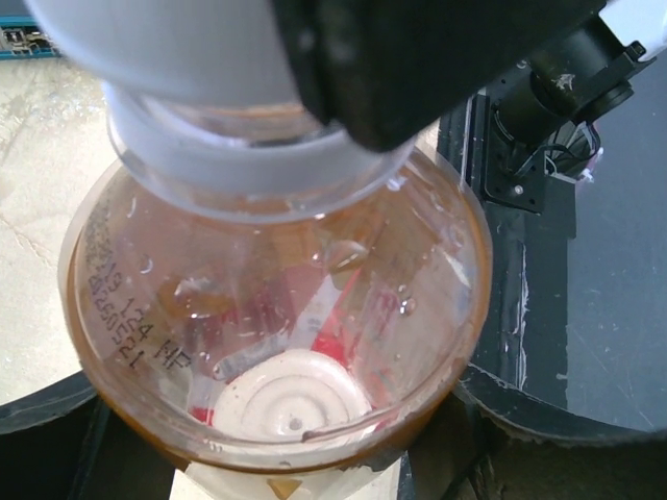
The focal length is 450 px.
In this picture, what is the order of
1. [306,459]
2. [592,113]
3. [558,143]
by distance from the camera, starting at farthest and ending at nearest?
[558,143] > [592,113] > [306,459]

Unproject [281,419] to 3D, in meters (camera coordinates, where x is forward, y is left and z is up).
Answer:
(0.074, 0.009, -0.028)

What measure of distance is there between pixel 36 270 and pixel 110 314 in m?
0.310

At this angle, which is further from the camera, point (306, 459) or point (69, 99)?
point (69, 99)

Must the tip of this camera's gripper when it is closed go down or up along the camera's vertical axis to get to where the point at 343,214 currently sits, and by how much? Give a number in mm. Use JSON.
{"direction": "up", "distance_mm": 31}

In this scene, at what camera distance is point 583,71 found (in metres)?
0.375

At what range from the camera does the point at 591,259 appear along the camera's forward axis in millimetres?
472

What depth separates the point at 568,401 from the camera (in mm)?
412

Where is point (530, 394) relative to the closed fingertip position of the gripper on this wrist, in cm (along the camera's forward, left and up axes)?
(25.5, -18.7, -10.3)

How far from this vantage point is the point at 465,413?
7.9cm

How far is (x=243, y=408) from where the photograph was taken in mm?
73

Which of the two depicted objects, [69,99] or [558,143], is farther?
[558,143]

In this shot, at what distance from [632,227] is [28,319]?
1.922 feet

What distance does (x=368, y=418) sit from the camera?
79mm

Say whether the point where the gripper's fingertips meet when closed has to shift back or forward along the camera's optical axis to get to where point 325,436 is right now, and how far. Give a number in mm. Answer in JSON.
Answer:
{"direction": "back", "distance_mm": 72}

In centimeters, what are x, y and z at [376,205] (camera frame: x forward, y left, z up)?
(7.5, -0.7, 0.7)

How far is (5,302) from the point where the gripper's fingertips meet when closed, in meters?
0.272

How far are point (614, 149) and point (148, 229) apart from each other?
0.602m

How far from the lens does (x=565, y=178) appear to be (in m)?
0.497

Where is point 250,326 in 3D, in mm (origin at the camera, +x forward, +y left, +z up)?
(70, 13, -12)

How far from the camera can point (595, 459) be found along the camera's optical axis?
1.79 inches

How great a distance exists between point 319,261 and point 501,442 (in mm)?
37

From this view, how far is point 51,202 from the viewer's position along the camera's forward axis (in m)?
0.337

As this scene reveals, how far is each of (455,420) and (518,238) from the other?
405 millimetres

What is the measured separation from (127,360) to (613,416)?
47.8 centimetres

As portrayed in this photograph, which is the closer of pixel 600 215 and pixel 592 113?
pixel 592 113

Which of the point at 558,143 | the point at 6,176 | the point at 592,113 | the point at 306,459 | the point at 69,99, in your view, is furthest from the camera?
the point at 558,143
